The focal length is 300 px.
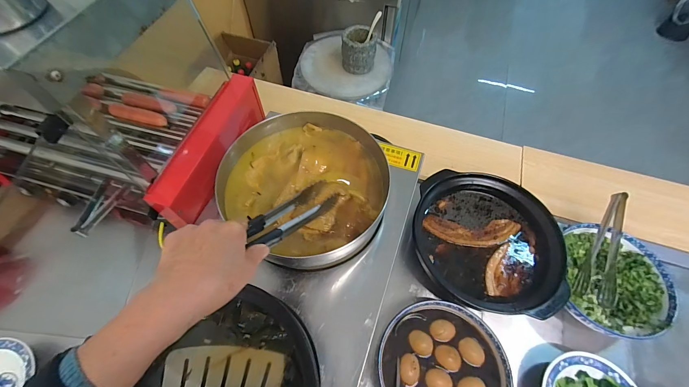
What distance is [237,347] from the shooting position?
44.6cm

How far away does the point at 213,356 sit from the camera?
17.22 inches

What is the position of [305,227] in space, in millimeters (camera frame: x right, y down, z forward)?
(-67, 60, 520)

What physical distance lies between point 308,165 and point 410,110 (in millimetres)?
1556

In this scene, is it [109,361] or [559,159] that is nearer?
[109,361]

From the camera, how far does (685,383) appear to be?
0.555 meters

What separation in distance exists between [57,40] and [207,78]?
65.1cm

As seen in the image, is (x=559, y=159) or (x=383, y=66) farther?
(x=383, y=66)

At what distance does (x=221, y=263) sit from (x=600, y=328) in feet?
2.165

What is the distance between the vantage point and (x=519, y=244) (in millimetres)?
625

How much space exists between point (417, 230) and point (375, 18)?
908 mm

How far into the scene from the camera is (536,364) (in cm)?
58.6

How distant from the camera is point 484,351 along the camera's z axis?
1.744 feet

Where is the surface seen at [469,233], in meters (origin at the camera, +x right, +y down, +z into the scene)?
(0.266, 0.085, 0.640)

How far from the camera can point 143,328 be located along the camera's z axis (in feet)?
0.787

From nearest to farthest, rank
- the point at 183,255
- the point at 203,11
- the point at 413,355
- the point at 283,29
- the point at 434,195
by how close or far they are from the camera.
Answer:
the point at 183,255 → the point at 413,355 → the point at 434,195 → the point at 203,11 → the point at 283,29

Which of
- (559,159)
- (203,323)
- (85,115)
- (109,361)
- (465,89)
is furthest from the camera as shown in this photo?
(465,89)

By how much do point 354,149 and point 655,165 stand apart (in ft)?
6.751

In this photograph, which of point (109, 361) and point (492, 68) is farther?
point (492, 68)

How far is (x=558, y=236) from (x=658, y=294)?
21.7 cm

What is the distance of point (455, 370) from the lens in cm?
52.1

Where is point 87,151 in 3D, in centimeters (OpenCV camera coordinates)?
(-34.1, -5.5, 39.9)

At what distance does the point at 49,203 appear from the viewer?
2.796 ft
